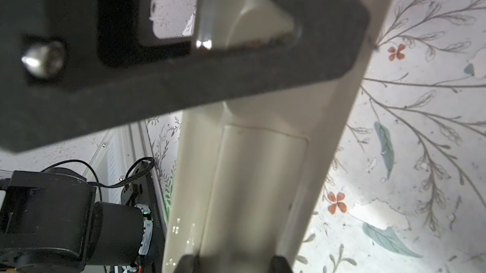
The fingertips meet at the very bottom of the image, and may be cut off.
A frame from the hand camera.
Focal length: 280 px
fingertip-to-remote located at (270, 111) lateral offset: 1.1 centimeters right
the remote located at (270, 111) camera distance: 7.4 centimeters
the remote located at (270, 111) up/down offset (gripper frame): 5.4 centimeters up
